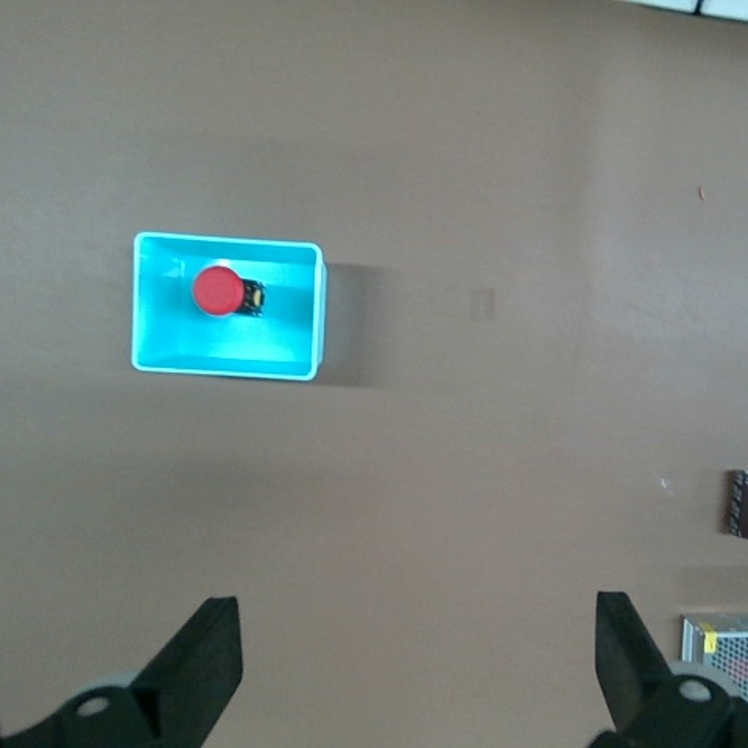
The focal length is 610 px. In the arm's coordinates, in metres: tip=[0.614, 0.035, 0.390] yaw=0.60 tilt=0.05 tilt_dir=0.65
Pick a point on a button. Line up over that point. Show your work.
Button: pixel (218, 292)
Spot straight below the gripper: (429, 411)
Error right in the image ~ -0.158 m
Error up in the image ~ 0.108 m
Image right, in the arm's axes = (cos(yaw), sin(yaw)) = (cos(0.60), sin(0.60)) = (0.825, 0.565)
Image up, in the arm's axes = (-sin(yaw), cos(yaw)) = (-0.565, 0.825)
Move = error right * image right + error up * image up = -0.158 * (0.825, 0.565) + 0.108 * (-0.565, 0.825) = (-0.191, 0.000) m
Goal = tip + move = (0.614, 0.035) + (-0.191, 0.000) = (0.423, 0.035) m
Length of the move = sqrt((-0.191)**2 + 0.000**2) = 0.191 m
Lined up already (within 0.02 m)? 0.191 >= 0.02, so no
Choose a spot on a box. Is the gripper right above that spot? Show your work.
Box: pixel (155, 321)
Spot straight below the gripper: (429, 411)
Error right in the image ~ -0.224 m
Error up in the image ~ 0.088 m
Image right, in the arm's axes = (cos(yaw), sin(yaw)) = (cos(0.60), sin(0.60)) = (0.825, 0.565)
Image up, in the arm's axes = (-sin(yaw), cos(yaw)) = (-0.565, 0.825)
Move = error right * image right + error up * image up = -0.224 * (0.825, 0.565) + 0.088 * (-0.565, 0.825) = (-0.235, -0.054) m
Goal = tip + move = (0.614, 0.035) + (-0.235, -0.054) = (0.379, -0.019) m
Length of the move = sqrt((-0.235)**2 + (-0.054)**2) = 0.241 m
Lined up (within 0.02 m)? 0.241 >= 0.02, so no
